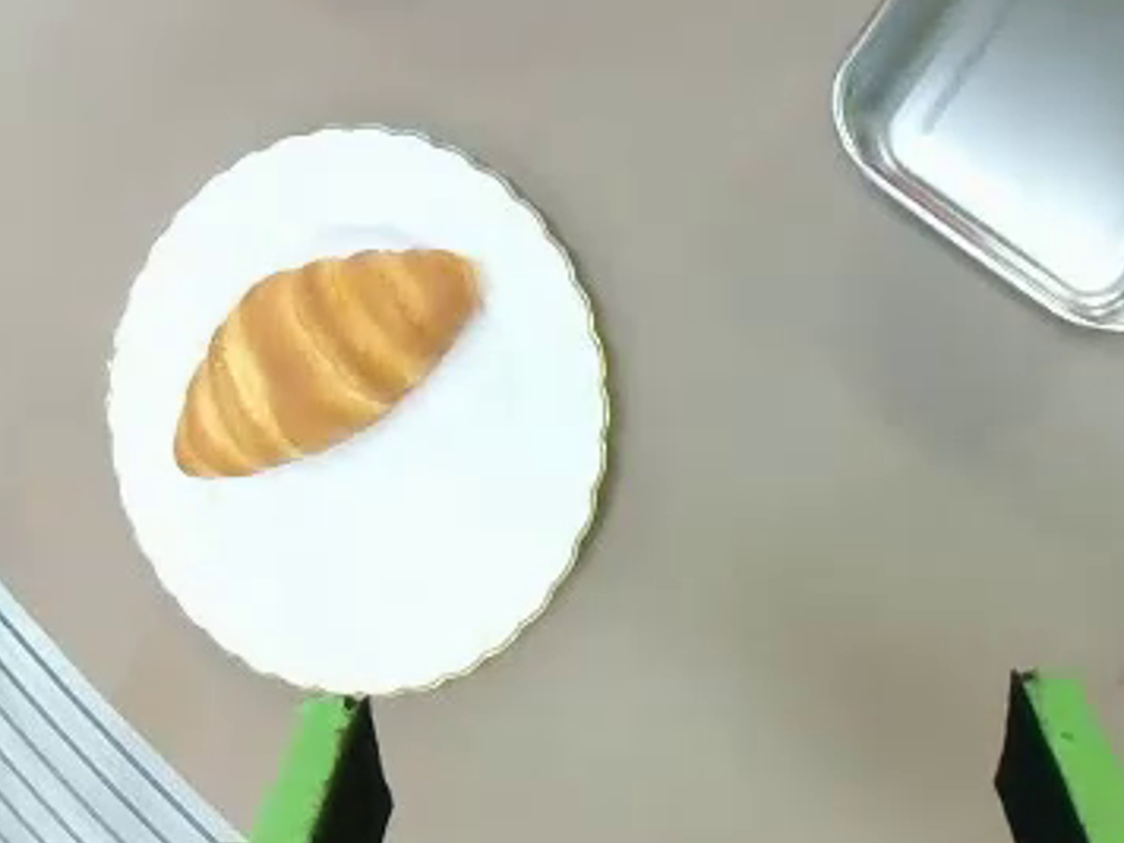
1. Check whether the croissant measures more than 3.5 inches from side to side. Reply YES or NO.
NO
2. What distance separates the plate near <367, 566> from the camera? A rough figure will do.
approx. 17 inches
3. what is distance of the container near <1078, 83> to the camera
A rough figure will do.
approx. 15 inches
